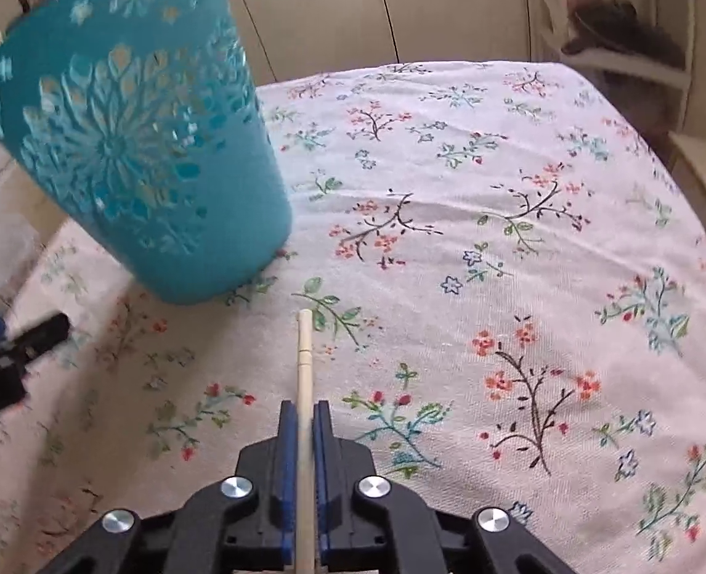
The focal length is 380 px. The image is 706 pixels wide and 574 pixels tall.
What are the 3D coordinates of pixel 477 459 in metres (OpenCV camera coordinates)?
(0.043, 0.056, 0.113)

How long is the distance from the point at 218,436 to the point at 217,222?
0.298 feet

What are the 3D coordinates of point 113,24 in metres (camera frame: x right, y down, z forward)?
(-0.069, -0.085, 0.078)

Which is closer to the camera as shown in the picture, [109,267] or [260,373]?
[260,373]

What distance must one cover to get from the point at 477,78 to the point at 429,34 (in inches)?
29.00

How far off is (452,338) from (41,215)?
1.35m

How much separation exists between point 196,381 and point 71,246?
0.21m

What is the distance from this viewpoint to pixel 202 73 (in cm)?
11.5

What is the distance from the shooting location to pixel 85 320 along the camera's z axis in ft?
0.64

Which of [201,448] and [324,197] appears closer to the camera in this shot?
[201,448]

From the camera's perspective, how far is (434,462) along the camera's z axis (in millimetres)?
115

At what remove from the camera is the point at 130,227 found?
0.448 feet

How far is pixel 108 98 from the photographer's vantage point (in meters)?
0.09

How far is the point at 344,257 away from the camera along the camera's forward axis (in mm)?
185

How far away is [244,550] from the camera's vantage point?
5.9cm

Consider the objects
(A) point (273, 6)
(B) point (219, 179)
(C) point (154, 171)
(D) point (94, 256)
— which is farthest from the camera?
(A) point (273, 6)

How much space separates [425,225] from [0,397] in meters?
0.21

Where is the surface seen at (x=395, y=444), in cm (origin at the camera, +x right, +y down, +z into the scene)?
(1.6, 5.4, 12.3)

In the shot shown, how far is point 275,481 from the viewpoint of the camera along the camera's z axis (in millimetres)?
76

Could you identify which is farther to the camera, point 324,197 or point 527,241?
point 324,197

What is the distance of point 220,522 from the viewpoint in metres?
0.06

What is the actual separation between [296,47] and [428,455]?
1.10 metres

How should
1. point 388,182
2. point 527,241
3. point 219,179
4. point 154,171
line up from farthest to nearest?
point 388,182
point 527,241
point 219,179
point 154,171
